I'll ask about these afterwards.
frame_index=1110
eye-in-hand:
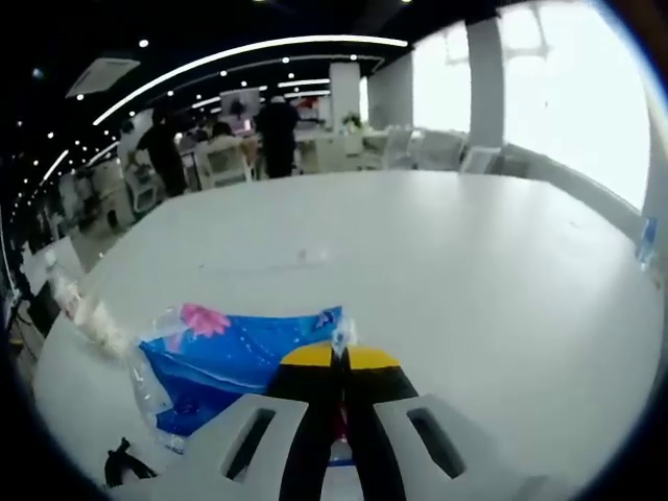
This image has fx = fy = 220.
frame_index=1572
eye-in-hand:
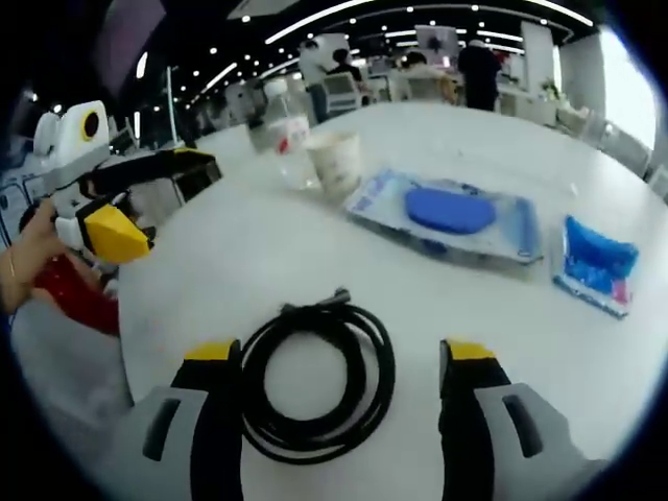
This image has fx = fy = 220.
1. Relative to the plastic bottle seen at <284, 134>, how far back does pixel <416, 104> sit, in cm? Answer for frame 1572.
About 47.4 centimetres
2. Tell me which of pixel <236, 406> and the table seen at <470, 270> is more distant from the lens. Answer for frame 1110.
The table seen at <470, 270>
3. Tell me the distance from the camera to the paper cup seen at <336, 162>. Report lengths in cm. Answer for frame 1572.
About 24.6 centimetres
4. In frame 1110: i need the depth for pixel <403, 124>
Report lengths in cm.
About 399.3 centimetres
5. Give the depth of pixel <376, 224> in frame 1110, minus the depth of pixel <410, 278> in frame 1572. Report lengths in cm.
28.6 centimetres
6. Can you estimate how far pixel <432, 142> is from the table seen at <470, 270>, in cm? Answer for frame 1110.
About 196.5 centimetres
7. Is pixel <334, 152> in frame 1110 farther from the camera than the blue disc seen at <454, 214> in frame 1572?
Yes
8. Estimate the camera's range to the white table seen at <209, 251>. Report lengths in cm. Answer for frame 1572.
About 27.4 centimetres
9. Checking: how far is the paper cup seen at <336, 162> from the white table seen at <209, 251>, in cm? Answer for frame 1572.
About 21.0 centimetres
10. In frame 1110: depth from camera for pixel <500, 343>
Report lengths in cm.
About 19.6 centimetres
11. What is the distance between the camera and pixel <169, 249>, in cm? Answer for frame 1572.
About 30.9 centimetres
